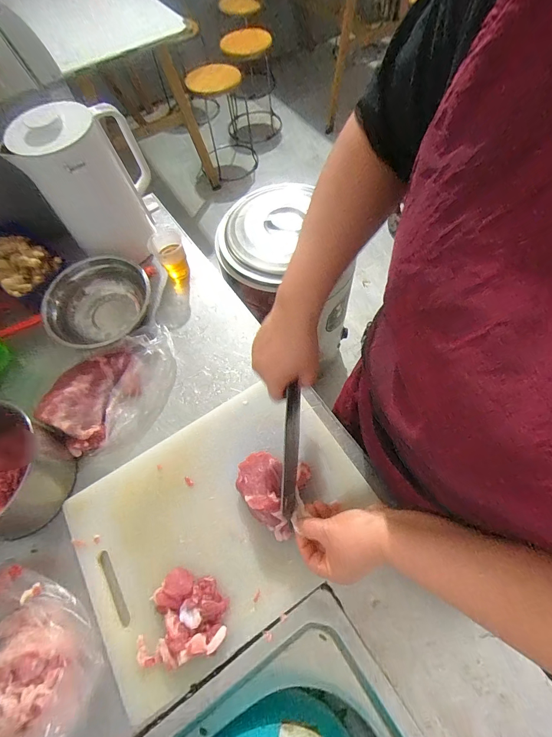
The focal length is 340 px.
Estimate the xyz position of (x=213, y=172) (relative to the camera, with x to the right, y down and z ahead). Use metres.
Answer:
(-0.387, -1.216, 2.107)

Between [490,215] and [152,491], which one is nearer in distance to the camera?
[490,215]

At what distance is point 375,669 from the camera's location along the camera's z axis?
392 mm

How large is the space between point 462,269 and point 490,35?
105 mm

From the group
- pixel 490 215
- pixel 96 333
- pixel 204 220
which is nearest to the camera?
pixel 490 215

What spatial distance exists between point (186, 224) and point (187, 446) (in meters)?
1.620

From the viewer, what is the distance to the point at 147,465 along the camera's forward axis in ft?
1.654

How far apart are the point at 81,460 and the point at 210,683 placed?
1.122 feet

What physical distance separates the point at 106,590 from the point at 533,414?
0.519m

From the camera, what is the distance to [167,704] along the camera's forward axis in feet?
1.274

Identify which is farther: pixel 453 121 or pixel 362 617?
pixel 362 617

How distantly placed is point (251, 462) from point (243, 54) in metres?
2.456

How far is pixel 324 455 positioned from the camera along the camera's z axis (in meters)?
0.502

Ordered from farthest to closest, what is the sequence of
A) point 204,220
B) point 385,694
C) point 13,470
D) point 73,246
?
point 204,220, point 73,246, point 13,470, point 385,694

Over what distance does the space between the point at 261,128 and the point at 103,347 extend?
2.253 m

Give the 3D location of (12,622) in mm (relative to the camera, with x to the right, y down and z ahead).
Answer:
(-327, 315, 420)

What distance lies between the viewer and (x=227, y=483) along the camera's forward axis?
1.581 ft

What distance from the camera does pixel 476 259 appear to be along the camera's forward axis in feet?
0.569

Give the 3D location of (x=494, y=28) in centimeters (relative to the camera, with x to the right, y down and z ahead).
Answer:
(10.1, -15.8, 15.7)

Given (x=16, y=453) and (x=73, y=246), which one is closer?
(x=16, y=453)

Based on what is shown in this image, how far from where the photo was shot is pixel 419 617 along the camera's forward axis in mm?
413

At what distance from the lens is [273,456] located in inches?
19.26

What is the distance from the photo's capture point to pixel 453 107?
0.178 meters
